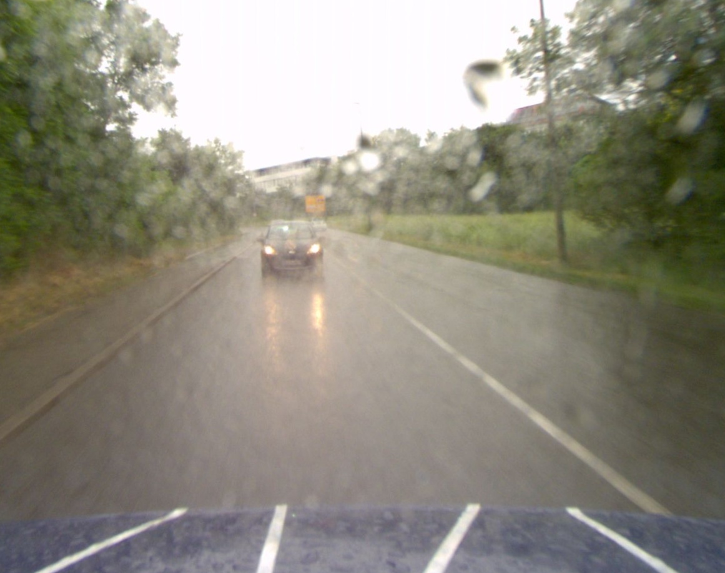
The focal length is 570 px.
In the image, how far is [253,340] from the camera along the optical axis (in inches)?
307

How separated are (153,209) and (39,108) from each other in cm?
1148

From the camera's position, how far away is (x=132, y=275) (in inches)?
619

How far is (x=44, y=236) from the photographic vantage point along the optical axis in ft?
40.4

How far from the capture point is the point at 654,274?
40.1ft

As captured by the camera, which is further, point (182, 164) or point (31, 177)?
point (182, 164)

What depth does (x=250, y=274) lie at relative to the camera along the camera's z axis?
16.6 metres

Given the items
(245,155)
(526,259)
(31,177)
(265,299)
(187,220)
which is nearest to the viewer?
(265,299)

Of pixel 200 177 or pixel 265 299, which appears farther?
pixel 200 177

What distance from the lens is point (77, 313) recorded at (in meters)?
10.6

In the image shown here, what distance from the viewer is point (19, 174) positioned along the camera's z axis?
1015 cm

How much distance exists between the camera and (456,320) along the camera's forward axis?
9.02m

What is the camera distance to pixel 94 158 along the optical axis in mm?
15434

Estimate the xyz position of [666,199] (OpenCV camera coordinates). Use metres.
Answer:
(6.10, -1.87, 12.57)

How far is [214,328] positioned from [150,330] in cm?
97

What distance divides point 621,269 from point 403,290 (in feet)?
15.6

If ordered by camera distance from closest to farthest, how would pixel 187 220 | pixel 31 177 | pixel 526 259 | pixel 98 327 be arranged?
1. pixel 98 327
2. pixel 31 177
3. pixel 526 259
4. pixel 187 220

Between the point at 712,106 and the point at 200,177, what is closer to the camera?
the point at 712,106

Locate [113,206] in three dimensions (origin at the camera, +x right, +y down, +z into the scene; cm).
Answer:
(-788, -248, 1670)

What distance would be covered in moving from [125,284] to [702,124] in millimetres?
13347

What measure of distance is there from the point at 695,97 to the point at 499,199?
4720 centimetres

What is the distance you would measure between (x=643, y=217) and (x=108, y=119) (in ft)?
52.8

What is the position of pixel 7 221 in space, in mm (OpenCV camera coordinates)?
(-6595, -1163, 9597)
